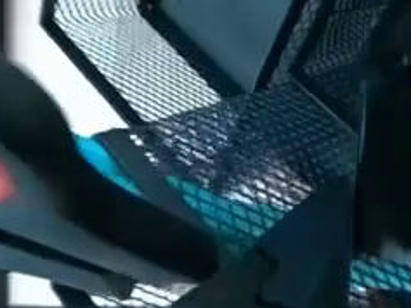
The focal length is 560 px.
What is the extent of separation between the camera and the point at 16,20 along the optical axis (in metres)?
0.33

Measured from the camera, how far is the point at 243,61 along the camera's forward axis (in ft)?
0.73

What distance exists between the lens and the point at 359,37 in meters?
0.19

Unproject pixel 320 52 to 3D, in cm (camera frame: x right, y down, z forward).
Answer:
(4.1, -3.7, 20.0)

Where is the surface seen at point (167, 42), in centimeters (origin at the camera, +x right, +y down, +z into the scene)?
(-1.6, -4.9, 25.3)

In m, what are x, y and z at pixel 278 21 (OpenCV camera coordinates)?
(0.027, -0.050, 0.209)

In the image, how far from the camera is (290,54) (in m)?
0.21

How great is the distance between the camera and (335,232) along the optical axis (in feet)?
0.26

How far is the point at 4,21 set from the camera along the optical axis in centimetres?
34.1

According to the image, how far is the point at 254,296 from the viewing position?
63 millimetres

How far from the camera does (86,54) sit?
29.1 cm

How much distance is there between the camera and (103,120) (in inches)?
11.58
